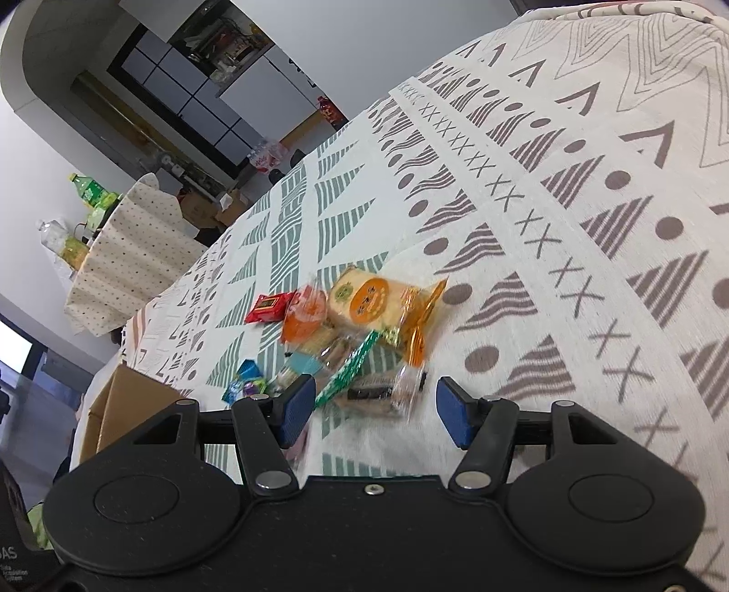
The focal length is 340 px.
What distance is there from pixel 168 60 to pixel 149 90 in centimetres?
35.7

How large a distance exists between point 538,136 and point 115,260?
1006mm

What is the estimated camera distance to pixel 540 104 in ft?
0.72

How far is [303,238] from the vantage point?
1.168 feet

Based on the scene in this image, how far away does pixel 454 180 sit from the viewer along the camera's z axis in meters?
0.24

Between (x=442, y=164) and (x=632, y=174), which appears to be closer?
(x=632, y=174)

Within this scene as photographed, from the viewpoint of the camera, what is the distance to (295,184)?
1.579 ft

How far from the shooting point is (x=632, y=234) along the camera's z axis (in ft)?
0.42

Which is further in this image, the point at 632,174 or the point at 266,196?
the point at 266,196

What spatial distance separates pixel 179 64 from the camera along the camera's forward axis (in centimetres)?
209.1

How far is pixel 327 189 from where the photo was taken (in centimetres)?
38.6

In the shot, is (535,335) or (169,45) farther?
(169,45)

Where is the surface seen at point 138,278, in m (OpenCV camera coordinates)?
(-0.678, -0.062, 0.809)

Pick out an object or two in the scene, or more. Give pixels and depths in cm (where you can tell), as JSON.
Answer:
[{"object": "clear biscuit wrapper", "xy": [378, 392]}, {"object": "round orange-labelled pack", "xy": [365, 301], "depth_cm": 20.1}]

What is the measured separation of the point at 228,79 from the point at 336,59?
1.44m

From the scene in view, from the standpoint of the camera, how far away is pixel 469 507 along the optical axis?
4.9cm

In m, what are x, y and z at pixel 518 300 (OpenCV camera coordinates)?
(0.072, 0.001, 0.160)

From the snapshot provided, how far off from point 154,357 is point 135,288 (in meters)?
0.40
